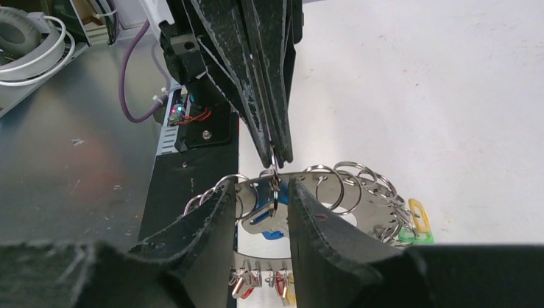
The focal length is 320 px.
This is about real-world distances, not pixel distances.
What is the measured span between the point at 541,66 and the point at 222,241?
571 mm

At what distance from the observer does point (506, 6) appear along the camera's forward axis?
0.565 metres

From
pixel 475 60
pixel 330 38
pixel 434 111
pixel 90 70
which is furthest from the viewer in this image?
pixel 90 70

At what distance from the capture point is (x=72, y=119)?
21.77 inches

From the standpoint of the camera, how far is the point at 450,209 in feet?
1.159

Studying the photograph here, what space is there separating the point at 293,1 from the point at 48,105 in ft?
1.993

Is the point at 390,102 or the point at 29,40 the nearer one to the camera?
the point at 390,102

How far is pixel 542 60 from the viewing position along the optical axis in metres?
0.472

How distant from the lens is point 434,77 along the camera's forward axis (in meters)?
0.484

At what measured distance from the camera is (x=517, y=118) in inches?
16.34

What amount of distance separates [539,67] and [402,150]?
260 mm

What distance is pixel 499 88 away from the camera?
452 millimetres

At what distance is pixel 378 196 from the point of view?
0.186m

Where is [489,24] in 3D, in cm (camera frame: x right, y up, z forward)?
(37.2, 22.1, 54.3)

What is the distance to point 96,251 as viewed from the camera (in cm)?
3.3

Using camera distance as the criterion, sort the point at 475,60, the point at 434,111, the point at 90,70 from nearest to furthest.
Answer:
the point at 434,111, the point at 475,60, the point at 90,70

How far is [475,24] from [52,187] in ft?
2.422

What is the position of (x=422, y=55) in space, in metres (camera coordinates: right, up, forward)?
(0.245, 0.160, 0.518)

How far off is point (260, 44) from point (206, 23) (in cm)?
2.4

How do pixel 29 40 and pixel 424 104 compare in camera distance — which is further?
pixel 29 40

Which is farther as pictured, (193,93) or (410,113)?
(193,93)

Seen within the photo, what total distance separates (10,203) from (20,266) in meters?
0.566

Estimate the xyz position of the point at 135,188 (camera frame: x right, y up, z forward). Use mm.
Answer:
(-191, -48, 440)
